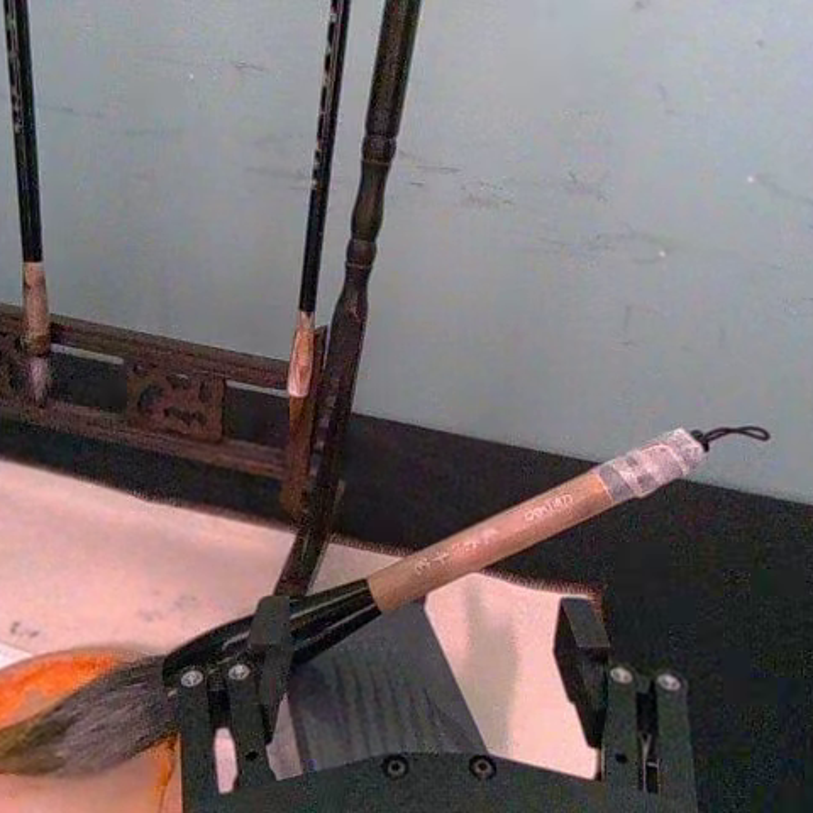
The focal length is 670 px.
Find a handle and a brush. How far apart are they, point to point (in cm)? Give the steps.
Handle: at (632, 475), depth ≈ 20.7 cm
Brush: at (121, 712), depth ≈ 21.3 cm
Offset across the image ≈ 17.9 cm
Depth offset = 21.3 - 20.7 = 0.6 cm
Distance = √(offset across the image² + depth offset²) = √(17.9² + 0.6²) = 17.9 cm
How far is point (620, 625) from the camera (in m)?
0.336
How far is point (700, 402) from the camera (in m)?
0.461
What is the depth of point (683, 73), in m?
0.377
